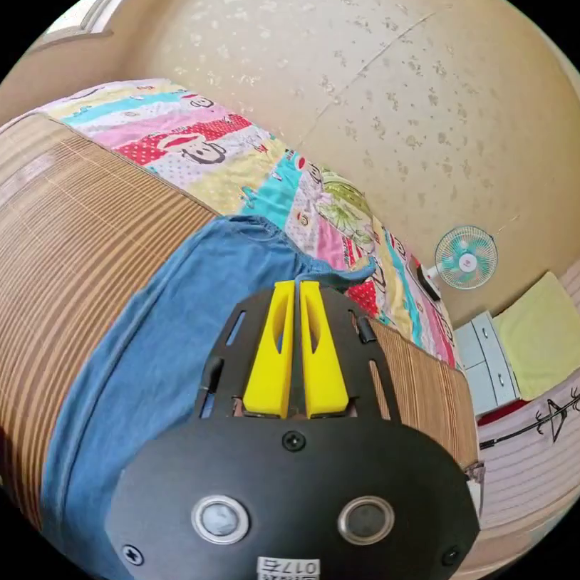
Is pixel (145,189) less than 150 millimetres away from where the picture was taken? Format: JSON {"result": false}
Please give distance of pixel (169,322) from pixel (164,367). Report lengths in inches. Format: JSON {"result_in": 2.3}
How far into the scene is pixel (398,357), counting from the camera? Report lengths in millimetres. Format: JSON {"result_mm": 465}
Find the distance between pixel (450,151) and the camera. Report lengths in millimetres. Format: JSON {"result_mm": 670}
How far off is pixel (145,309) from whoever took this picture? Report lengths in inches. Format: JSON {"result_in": 8.5}
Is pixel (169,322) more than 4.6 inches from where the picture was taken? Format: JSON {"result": true}
